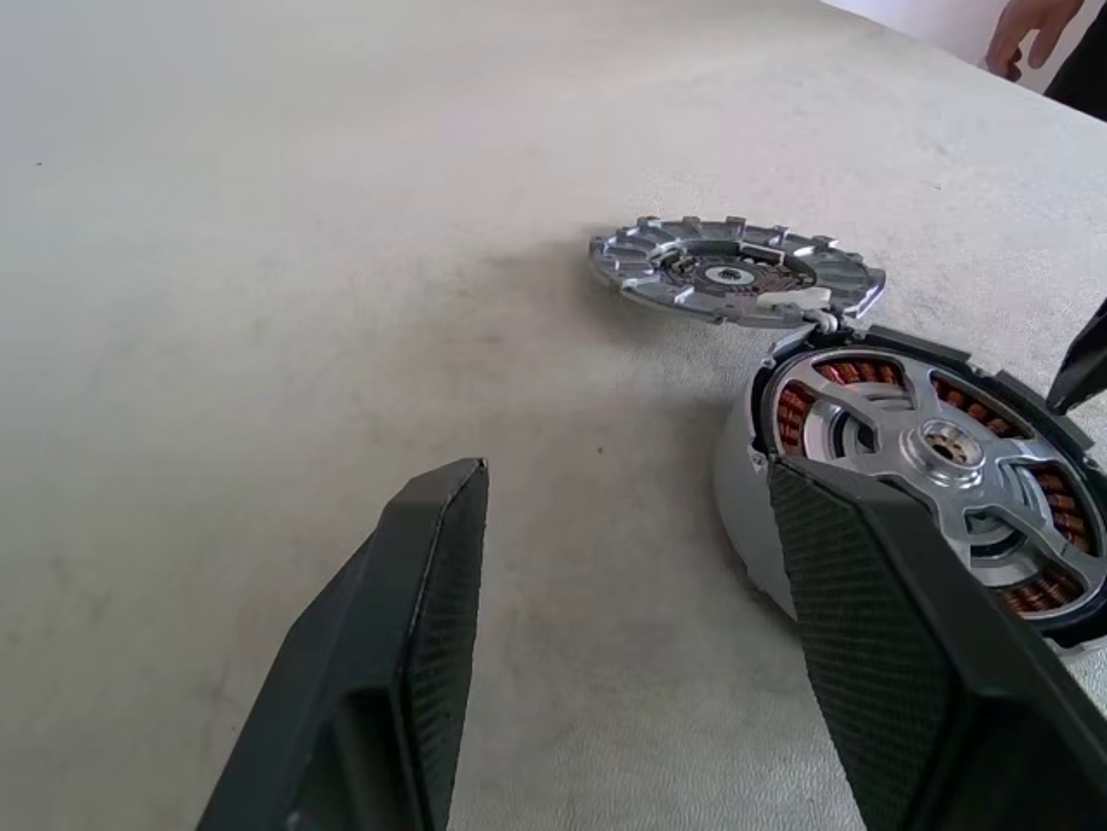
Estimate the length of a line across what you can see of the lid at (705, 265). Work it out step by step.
Physical size ≈ 8.6 cm
Edges: (593, 243), (874, 299)
Apparent size = √((874 - 593)² + (299 - 243)²) = 287 px
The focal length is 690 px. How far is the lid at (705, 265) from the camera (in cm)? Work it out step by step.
Distance = focal length · physical size / apparent size = 690 · 8.6 / 287 = 20.7 cm
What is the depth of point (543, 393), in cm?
18.9
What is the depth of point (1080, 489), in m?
0.153
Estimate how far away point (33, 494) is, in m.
0.142
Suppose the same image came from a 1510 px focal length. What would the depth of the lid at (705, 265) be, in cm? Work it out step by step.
Distance = focal length · physical size / apparent size = 1510 · 8.6 / 287 = 45.2 cm
